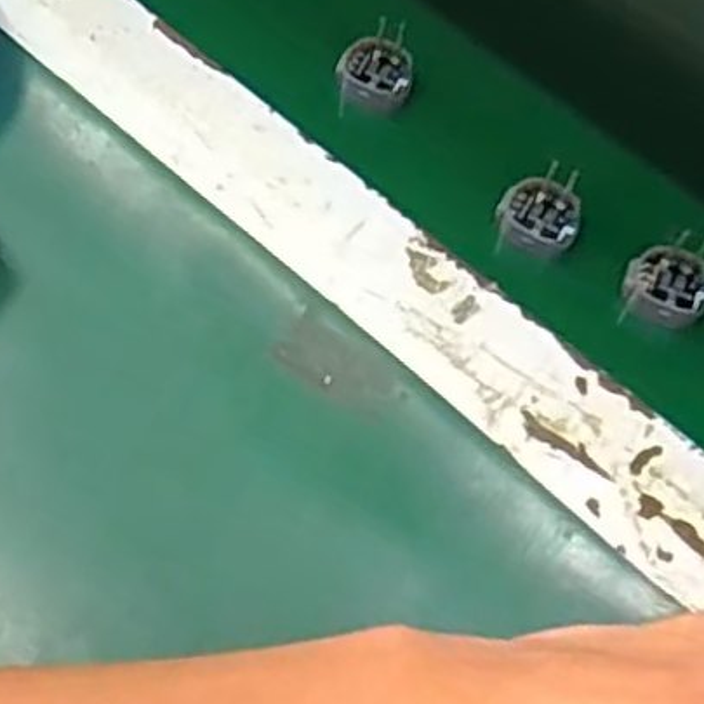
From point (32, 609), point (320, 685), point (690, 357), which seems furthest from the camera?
point (690, 357)

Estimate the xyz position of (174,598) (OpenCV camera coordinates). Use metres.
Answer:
(-0.054, 0.076, 0.331)

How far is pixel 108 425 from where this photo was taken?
346 mm

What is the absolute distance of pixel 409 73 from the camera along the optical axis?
432mm

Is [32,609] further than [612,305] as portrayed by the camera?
No

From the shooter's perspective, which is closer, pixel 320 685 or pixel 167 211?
pixel 320 685

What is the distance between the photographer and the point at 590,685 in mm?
283

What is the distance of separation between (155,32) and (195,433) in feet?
0.57

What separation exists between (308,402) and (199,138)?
0.12m

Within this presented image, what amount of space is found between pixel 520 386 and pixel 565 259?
0.225 feet

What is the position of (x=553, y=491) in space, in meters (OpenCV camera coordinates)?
(0.064, 0.044, 0.354)

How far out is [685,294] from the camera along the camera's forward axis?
39.6 cm

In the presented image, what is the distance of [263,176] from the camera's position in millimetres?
400

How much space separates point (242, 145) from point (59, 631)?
7.43 inches

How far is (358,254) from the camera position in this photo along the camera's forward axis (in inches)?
15.21

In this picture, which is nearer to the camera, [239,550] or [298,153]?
[239,550]

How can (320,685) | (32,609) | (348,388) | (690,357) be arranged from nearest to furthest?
1. (320,685)
2. (32,609)
3. (348,388)
4. (690,357)

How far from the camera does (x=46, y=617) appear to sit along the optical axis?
0.32 meters

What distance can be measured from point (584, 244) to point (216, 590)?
190 millimetres

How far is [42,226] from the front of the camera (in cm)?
37.7

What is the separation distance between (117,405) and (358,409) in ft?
0.26

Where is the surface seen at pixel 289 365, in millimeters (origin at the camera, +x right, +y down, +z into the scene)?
(-21, 5, 359)

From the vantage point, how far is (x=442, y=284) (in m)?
0.39
